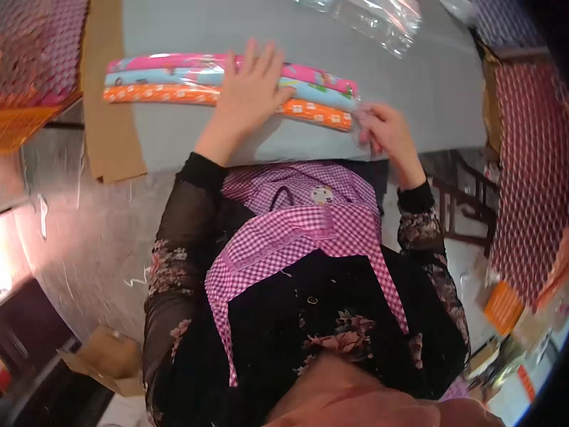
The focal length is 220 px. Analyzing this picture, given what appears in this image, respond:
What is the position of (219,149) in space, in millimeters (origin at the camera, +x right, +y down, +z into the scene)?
(-87, -88, 283)

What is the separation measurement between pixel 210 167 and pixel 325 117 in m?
0.197

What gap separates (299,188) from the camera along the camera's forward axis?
1.308 feet

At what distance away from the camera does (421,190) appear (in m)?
0.341

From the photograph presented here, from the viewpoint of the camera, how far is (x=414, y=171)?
0.288 m

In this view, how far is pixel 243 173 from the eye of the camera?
1.398 ft

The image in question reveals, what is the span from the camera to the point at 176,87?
0.942ft

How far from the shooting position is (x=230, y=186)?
1.308 ft

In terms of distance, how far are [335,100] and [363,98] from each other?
56 mm

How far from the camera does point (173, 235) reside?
28.7 centimetres

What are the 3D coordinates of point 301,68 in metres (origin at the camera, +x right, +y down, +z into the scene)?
(0.035, -0.227, 0.292)

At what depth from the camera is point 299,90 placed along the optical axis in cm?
30.7

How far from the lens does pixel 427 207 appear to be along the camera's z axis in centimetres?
33.7

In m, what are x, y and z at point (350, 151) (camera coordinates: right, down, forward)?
(0.124, -0.112, 0.382)

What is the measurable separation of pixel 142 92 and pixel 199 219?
0.256m

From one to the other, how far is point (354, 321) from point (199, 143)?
29.6 centimetres
